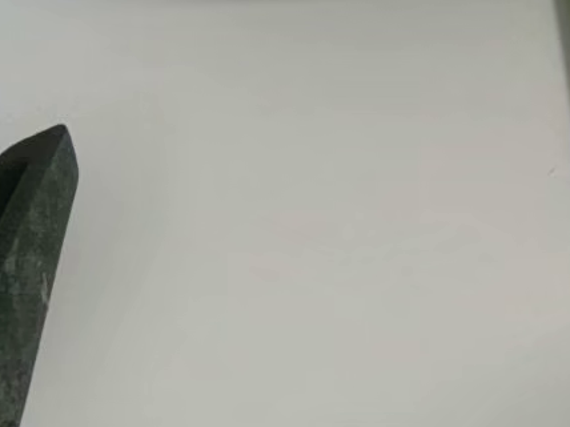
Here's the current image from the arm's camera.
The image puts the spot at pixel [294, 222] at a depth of 42.3 cm.
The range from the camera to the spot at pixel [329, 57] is 44.4 cm.
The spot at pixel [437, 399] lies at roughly 39.6 cm from the camera.
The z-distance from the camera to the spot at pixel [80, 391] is 40.8 cm.
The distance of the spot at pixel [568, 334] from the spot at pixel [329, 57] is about 18.2 cm.
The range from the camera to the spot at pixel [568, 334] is 40.0 cm.
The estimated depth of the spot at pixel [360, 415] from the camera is 39.7 cm.
